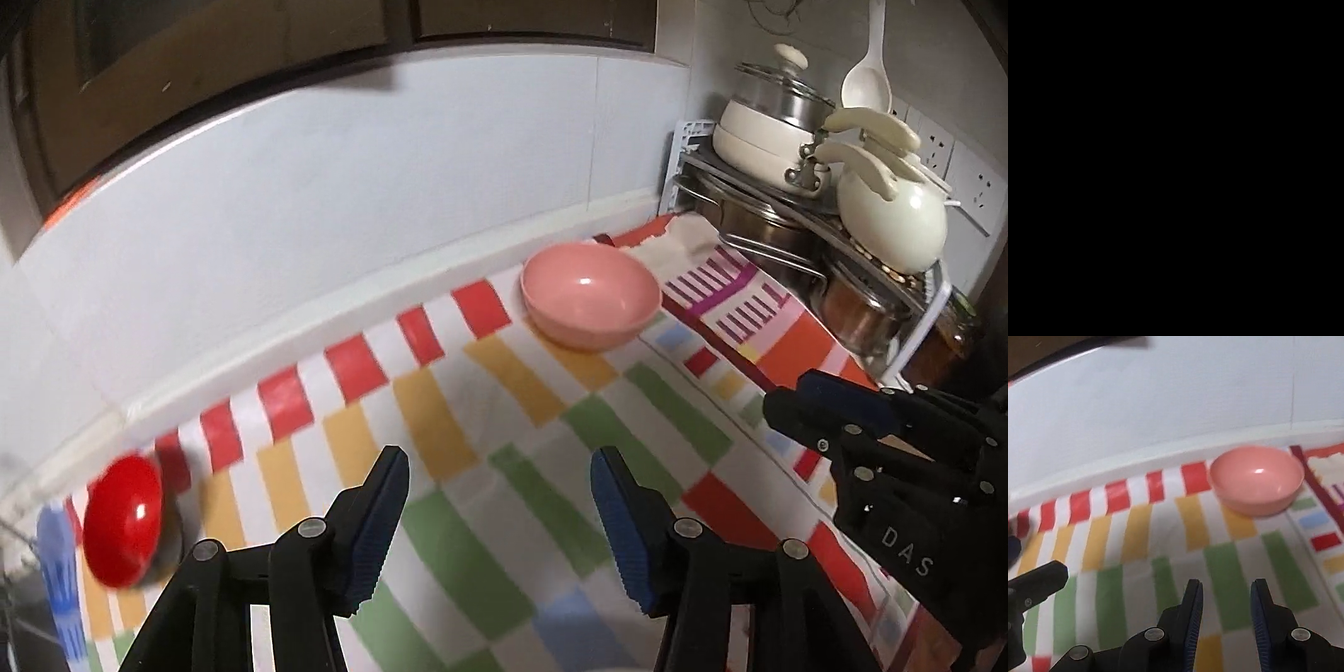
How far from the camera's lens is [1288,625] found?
0.227 ft

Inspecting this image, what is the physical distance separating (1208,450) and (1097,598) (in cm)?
26.5

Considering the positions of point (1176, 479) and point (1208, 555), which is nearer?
point (1208, 555)

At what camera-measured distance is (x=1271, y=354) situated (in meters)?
0.301

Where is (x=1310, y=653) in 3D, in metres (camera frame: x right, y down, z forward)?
(0.035, 0.041, 0.053)

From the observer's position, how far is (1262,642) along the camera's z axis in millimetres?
70

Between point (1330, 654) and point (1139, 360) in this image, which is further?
point (1139, 360)

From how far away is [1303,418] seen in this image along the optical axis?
369mm

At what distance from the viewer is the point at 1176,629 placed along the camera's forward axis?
0.079 metres

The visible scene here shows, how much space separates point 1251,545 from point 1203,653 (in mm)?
134

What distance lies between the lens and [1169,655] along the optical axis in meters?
0.069

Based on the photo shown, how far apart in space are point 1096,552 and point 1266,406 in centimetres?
32.7

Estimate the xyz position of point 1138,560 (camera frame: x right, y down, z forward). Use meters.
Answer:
(-0.046, 0.066, 0.297)

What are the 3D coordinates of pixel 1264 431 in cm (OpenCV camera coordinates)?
(14.0, -11.9, 38.3)

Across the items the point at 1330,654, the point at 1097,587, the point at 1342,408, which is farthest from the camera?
the point at 1342,408

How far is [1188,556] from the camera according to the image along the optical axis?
285mm

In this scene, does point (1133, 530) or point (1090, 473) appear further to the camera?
point (1090, 473)

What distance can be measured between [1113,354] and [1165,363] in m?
0.073

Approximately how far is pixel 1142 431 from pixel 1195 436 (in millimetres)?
83

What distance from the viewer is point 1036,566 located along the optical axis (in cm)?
32.9

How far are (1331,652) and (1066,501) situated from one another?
0.419m

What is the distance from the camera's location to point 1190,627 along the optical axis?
8.2 cm

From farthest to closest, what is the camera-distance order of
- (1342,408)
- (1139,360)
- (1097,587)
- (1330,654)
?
(1342,408) → (1139,360) → (1097,587) → (1330,654)
